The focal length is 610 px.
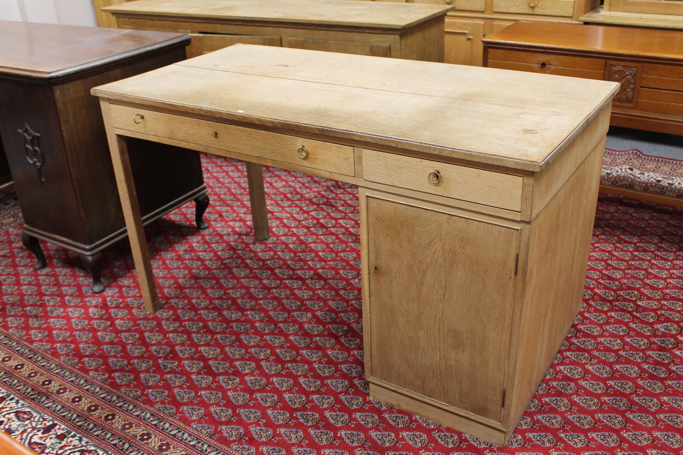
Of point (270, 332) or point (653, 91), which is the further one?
point (653, 91)

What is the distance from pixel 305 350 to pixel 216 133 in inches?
34.8

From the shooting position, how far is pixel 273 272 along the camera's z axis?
282 cm

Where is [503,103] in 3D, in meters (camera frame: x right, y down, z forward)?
(0.49, -0.38, 1.84)

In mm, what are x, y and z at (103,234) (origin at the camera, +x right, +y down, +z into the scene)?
(-1064, 31, 2721)

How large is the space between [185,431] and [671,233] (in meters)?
2.42

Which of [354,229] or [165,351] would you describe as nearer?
[165,351]

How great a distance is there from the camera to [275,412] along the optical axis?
204 centimetres

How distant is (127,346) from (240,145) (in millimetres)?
994

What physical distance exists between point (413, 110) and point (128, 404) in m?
1.38

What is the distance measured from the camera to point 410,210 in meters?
1.70

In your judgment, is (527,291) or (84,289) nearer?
(527,291)

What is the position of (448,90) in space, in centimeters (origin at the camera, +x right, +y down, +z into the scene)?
(35, -45, 198)

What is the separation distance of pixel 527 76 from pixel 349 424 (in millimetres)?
1318

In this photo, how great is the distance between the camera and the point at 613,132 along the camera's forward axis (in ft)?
12.1

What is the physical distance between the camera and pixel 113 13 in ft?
13.5

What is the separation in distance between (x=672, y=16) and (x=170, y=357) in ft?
11.8

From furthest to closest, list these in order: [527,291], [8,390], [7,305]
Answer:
[7,305] > [8,390] > [527,291]

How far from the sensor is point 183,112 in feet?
6.76

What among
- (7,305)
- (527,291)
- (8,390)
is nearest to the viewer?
(527,291)

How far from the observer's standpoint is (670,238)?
115 inches

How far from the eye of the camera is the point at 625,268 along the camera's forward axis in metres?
2.71

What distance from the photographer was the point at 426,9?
146 inches
